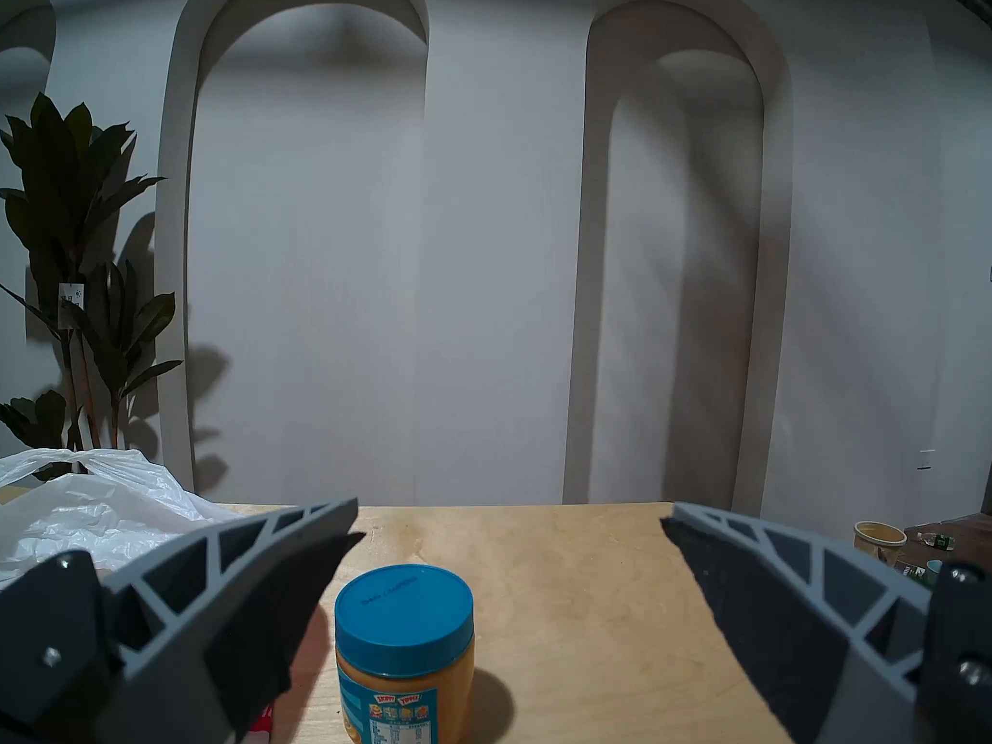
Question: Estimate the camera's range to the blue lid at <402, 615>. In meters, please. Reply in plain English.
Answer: From where the picture was taken, the blue lid at <402, 615> is about 0.232 m away.

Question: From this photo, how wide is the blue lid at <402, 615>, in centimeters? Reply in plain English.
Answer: The width across the blue lid at <402, 615> works out to 7.0 cm.

